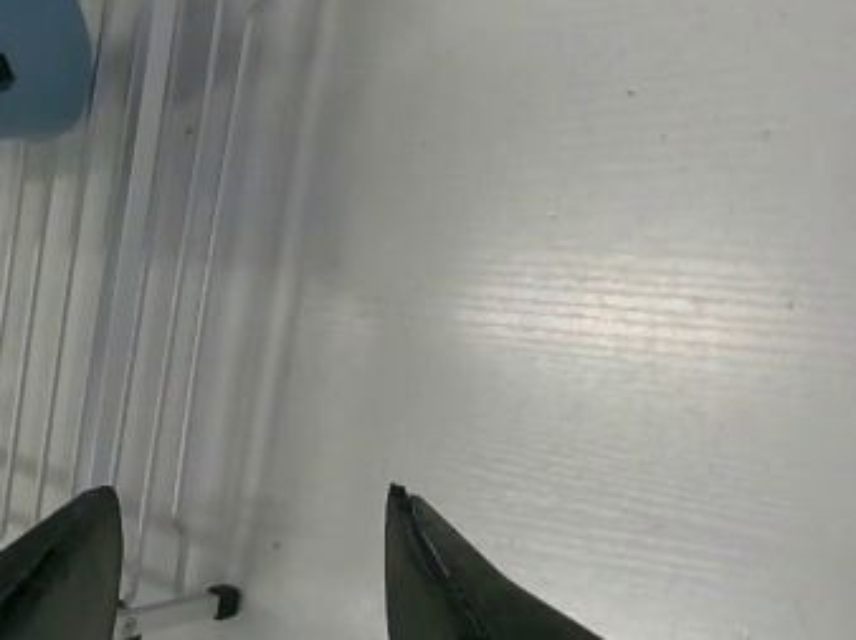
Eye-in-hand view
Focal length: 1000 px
The rack @ (6, 332) - right of the hand or not? Write 1 for yes and 0 for no.
=> 0
Along the direction of approach, how far does the light blue cup @ (18, 6) lie ahead of the tips?
=> The light blue cup @ (18, 6): 298 mm.
What is the distance between the camera and the rack @ (6, 332)?
=> The rack @ (6, 332) sits about 562 mm away.
Which way should the end effector shift to line up with the light blue cup @ (18, 6), left or right?
=> I'd say left.
